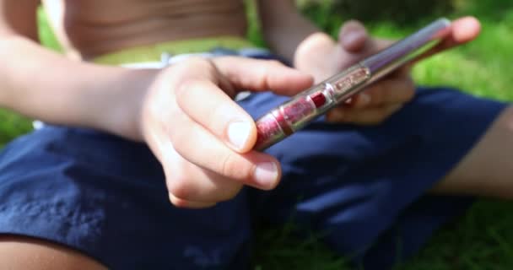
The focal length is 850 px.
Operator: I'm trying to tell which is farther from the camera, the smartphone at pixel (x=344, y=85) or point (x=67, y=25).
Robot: Point (x=67, y=25)
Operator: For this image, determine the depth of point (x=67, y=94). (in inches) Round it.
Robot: 22 in
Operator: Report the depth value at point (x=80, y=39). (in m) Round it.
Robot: 0.68 m
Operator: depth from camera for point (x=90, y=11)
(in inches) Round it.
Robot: 27 in
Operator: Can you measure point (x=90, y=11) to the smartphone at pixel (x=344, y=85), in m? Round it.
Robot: 0.29 m
